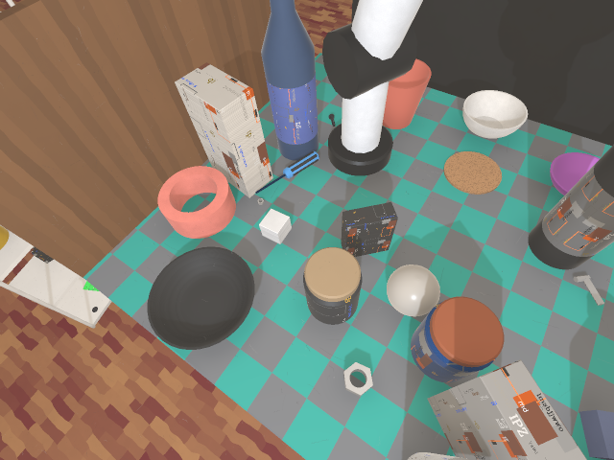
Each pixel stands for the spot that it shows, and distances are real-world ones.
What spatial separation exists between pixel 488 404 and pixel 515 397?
20 mm

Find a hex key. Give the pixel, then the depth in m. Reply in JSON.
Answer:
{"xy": [590, 287], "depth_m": 0.455}

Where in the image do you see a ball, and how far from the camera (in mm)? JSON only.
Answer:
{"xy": [413, 290], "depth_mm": 409}

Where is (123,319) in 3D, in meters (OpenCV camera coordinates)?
(-0.775, 0.378, 1.426)

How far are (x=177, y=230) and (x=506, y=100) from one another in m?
0.623

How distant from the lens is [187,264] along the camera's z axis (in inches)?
19.59

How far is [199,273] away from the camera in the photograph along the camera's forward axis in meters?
0.502

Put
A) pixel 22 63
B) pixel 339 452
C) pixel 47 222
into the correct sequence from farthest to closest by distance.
pixel 47 222 → pixel 22 63 → pixel 339 452

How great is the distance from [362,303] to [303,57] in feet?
1.141

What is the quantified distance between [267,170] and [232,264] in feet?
0.573

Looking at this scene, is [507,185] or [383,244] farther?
[507,185]

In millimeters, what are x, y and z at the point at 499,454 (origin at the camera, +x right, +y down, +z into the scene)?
(153, 179, 269)

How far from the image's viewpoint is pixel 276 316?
46.8 cm

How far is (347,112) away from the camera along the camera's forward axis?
1.692ft

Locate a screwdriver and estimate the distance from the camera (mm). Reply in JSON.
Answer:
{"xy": [295, 168], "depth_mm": 585}

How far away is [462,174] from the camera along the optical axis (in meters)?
0.572

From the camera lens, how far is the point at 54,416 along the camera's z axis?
1.247 metres

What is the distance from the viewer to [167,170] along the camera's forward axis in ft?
2.371

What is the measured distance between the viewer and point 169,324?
1.499 ft

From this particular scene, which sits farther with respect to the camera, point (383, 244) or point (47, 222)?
point (47, 222)
